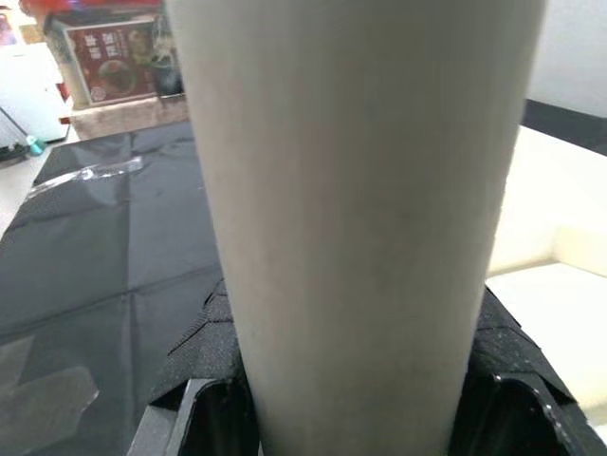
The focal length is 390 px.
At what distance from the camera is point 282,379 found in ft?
0.184

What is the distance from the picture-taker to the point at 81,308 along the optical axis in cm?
33.4

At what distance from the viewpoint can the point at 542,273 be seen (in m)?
0.304

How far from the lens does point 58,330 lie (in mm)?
314

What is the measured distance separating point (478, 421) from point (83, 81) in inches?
49.64

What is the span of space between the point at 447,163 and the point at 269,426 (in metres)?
0.049

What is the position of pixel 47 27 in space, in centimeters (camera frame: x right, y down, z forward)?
(-67.8, -51.7, 101.1)

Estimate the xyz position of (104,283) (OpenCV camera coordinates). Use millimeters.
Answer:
(-189, 56, 361)

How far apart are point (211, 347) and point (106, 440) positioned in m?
0.222

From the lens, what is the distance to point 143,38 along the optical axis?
107.8cm

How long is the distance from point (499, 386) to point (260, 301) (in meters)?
0.038

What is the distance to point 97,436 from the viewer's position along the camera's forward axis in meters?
0.232

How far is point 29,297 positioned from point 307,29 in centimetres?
41.4

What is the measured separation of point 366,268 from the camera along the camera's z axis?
50 mm

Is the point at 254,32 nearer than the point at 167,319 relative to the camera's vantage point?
Yes

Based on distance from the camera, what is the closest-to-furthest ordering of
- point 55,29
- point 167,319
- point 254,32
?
point 254,32
point 167,319
point 55,29

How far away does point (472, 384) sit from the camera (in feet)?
0.198

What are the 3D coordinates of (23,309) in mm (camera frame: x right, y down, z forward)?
(-251, 76, 341)

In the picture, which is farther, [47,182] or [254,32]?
[47,182]

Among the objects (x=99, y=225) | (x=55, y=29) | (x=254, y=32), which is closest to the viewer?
(x=254, y=32)

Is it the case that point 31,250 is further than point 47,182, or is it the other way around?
point 47,182

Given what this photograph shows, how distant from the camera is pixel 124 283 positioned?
358mm

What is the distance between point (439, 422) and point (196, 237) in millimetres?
381
